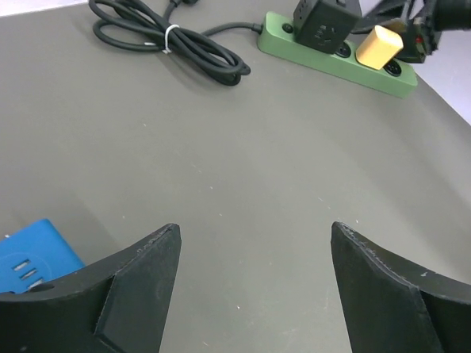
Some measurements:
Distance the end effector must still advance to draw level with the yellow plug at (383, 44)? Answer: 32.7 centimeters.
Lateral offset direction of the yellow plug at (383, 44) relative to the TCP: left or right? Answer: Right.
